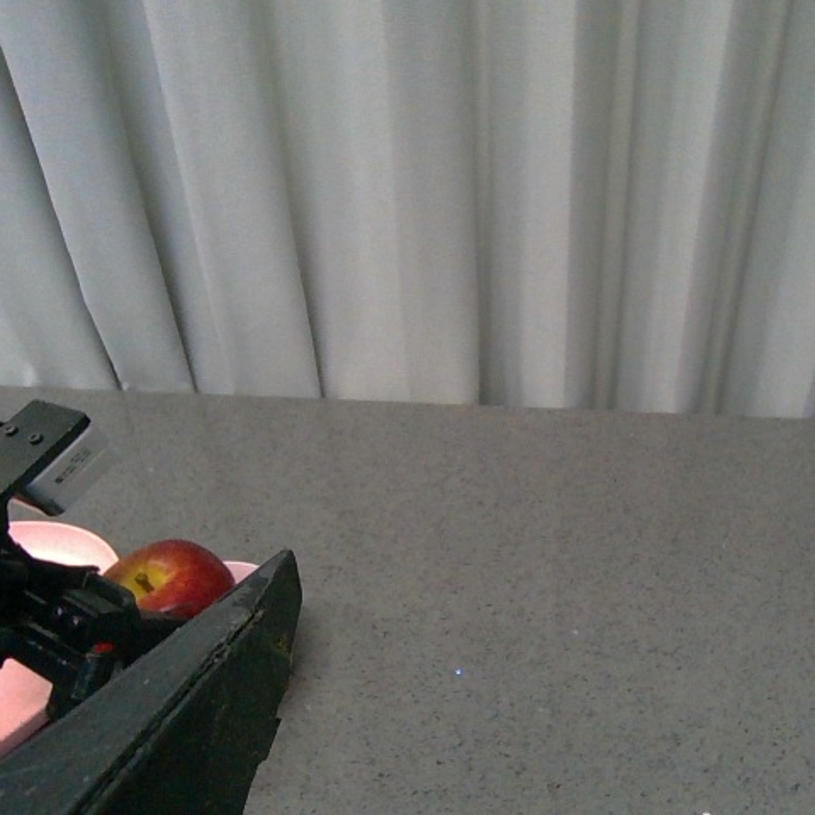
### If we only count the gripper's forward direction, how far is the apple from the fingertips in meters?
about 0.202 m

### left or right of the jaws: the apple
left

